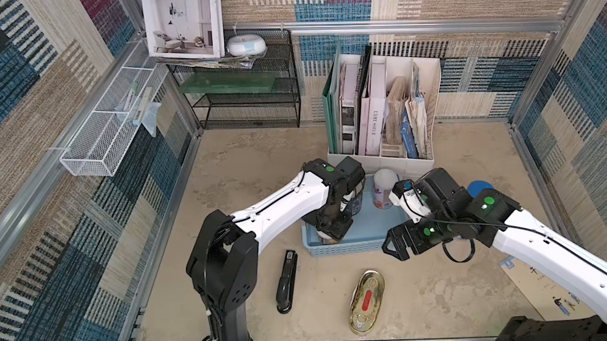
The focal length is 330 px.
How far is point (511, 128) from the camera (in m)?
1.243
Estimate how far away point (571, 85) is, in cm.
96.4
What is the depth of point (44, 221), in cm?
63.6
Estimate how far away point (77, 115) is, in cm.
71.0
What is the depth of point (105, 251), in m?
0.798
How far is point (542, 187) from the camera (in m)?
1.102
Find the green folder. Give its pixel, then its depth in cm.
(331, 95), 86.7 cm
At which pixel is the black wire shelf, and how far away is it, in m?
(254, 83), 1.048 m
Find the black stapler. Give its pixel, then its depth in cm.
(285, 291), 81.6 cm
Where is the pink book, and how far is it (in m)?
(372, 118), 0.977 m
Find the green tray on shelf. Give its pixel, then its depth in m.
(241, 83), 1.041 m
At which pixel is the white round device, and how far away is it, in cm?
(243, 45), 86.9 cm
